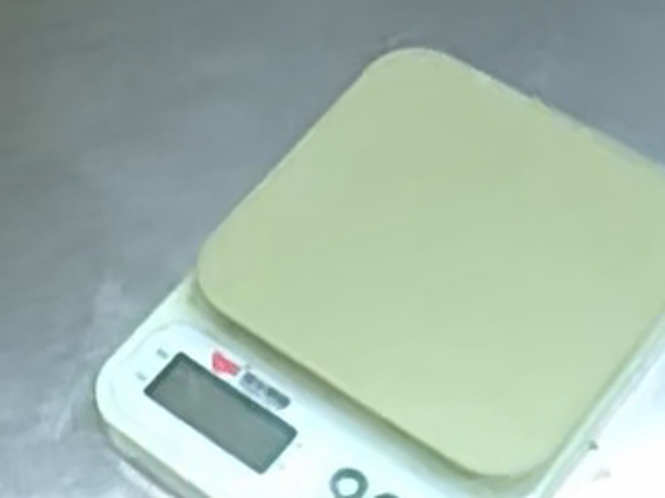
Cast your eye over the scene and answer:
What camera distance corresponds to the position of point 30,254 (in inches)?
21.48

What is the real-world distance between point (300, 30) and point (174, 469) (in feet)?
0.67

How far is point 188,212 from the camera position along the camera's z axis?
0.55 meters

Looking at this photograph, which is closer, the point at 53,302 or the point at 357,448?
the point at 357,448

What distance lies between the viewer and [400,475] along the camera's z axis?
475 millimetres

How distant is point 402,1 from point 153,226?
0.14m

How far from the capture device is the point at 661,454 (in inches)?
20.11

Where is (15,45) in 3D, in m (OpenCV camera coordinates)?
(-0.134, -0.087, 0.603)

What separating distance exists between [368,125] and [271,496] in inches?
5.74

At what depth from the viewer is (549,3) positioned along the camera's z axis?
61.6cm

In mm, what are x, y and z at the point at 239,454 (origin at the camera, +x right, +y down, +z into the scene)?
(-31, 70, 483)

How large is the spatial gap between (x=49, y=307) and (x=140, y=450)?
0.08 m

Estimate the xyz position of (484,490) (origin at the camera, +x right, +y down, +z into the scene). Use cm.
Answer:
(4.9, 7.8, 46.9)

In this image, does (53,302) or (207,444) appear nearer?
(207,444)

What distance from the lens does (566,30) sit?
2.007 ft

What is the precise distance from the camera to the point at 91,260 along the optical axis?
0.54 m

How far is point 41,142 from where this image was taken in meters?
0.58

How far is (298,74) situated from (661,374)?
184mm

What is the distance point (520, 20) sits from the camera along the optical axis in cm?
60.9

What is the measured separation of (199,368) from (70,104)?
151 millimetres
